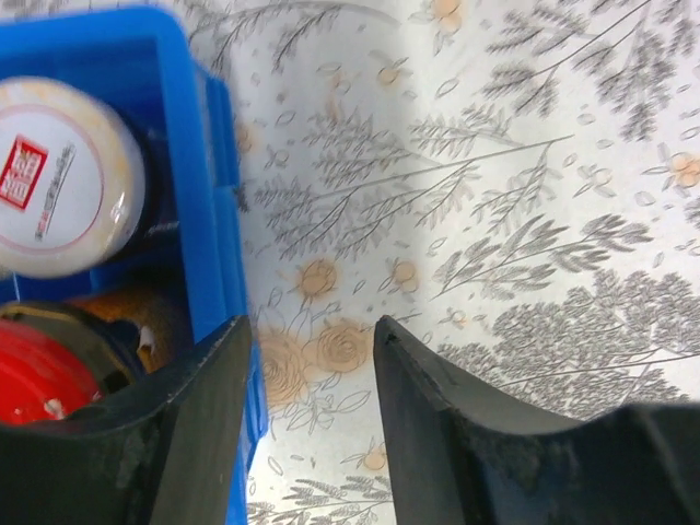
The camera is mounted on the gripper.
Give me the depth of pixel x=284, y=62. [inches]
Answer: 9.1 inches
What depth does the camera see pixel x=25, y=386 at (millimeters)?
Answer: 104 millimeters
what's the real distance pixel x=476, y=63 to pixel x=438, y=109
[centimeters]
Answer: 2.8 centimeters
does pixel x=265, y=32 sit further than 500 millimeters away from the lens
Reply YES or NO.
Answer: NO
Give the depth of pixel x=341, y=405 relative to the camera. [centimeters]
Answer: 25.6 centimeters
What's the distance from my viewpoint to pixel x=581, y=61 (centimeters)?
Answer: 23.4 centimeters
